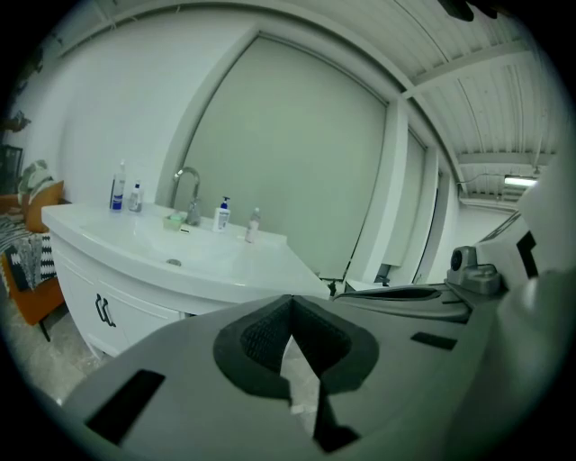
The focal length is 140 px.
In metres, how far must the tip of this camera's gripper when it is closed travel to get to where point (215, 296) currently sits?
0.219

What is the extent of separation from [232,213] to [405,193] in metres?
1.829

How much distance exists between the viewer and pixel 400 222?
4.406ft

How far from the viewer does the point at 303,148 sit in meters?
0.894

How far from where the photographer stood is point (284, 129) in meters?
0.827

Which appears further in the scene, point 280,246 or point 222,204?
point 280,246

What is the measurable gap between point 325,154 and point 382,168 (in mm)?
633

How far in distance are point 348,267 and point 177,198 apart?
1.519 metres

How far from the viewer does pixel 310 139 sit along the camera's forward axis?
0.894m

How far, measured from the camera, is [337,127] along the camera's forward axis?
3.047 ft

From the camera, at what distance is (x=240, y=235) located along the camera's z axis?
2.171 ft

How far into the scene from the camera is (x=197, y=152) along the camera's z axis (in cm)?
70.0

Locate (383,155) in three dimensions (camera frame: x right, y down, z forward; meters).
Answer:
(0.932, -0.733, 1.085)

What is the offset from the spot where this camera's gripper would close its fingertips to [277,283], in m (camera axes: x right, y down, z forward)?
(-0.035, 0.071, 0.190)

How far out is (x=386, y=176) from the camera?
1045 mm

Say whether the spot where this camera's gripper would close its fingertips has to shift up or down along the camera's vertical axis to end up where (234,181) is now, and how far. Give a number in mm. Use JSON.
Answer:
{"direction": "up", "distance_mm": 362}

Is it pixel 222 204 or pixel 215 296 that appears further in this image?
pixel 222 204

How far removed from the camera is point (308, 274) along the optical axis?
41.0 cm

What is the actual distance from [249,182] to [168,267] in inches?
29.07

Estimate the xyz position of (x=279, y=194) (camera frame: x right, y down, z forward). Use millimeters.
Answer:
(-68, -244, 914)

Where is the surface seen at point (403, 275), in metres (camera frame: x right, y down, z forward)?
(1.538, 0.616, 1.463)

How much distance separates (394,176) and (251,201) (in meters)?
1.240

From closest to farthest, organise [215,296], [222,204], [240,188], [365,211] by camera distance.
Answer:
[215,296]
[222,204]
[240,188]
[365,211]

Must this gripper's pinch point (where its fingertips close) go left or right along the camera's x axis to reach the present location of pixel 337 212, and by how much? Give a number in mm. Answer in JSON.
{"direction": "right", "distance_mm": 386}

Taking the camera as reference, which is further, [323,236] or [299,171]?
[323,236]

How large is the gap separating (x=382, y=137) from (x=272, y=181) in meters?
1.274

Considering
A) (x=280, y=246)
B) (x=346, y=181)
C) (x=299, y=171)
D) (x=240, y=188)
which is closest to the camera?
(x=280, y=246)
